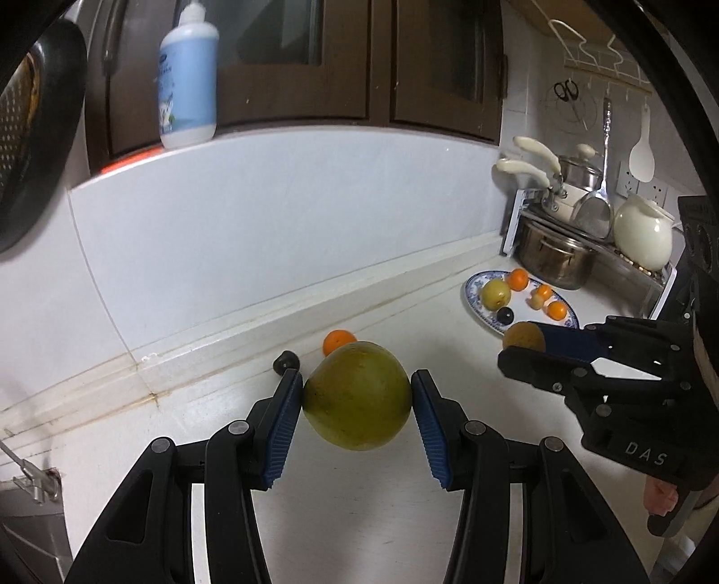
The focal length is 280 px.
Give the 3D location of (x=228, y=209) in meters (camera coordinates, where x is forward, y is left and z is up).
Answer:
(0.228, 0.119, 0.088)

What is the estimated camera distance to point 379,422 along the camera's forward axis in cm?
9.6

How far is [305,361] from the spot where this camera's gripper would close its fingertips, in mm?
191

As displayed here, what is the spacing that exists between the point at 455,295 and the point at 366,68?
1.226ft

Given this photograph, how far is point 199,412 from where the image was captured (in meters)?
0.241

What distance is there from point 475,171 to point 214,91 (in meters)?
0.408

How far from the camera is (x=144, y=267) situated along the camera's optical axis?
19.9 centimetres

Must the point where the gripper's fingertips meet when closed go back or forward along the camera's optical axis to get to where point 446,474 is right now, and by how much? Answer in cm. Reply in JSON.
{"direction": "back", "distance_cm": 6.7}

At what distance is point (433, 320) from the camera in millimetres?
377

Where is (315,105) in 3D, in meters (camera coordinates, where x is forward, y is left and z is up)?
(0.273, 0.050, 0.243)

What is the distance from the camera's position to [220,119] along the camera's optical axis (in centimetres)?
22.2

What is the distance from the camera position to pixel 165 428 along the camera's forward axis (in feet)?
0.710

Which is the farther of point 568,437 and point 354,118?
point 354,118

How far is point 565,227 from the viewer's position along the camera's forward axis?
0.408 metres

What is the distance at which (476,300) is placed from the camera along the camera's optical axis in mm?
402

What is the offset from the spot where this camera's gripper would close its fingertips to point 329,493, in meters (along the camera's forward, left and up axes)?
(0.058, 0.022, -0.121)

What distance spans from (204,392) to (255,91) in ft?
1.122

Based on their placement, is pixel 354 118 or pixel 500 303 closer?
pixel 354 118

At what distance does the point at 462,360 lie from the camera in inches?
12.36

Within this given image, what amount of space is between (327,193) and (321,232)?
0.045m

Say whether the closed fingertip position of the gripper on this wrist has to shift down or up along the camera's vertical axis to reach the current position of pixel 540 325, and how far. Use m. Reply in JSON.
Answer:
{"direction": "up", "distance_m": 0.023}

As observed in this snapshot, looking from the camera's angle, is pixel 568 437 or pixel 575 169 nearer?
pixel 568 437

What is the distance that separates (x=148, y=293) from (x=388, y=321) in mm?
294

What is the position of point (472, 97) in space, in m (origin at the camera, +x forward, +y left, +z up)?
(0.396, -0.230, 0.406)

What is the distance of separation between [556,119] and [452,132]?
309 millimetres

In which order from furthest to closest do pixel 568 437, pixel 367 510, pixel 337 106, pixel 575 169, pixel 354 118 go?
pixel 575 169 → pixel 354 118 → pixel 337 106 → pixel 568 437 → pixel 367 510

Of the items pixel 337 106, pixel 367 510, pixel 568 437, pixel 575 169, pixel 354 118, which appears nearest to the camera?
pixel 367 510
